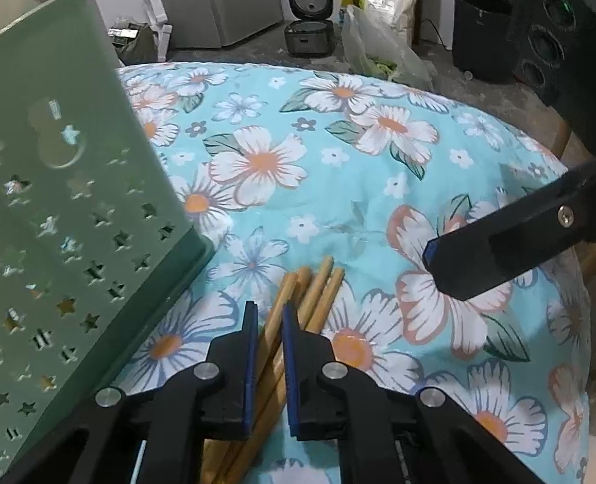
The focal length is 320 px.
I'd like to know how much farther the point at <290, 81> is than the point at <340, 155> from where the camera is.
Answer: 6.0 cm
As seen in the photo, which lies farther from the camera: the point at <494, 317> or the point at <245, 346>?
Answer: the point at <494, 317>
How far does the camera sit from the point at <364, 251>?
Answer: 15.4 cm
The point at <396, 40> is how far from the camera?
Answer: 96.6 cm
